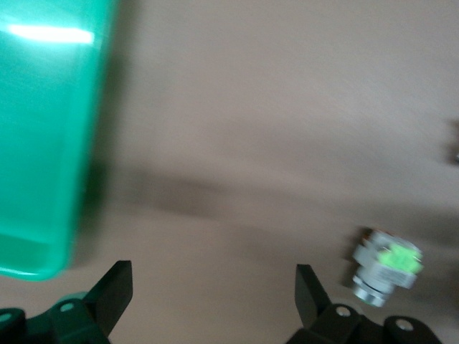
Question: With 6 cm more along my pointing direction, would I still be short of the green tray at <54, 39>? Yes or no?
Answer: No

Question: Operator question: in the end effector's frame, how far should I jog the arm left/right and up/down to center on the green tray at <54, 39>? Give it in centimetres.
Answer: left by 11.5 and up by 15.5

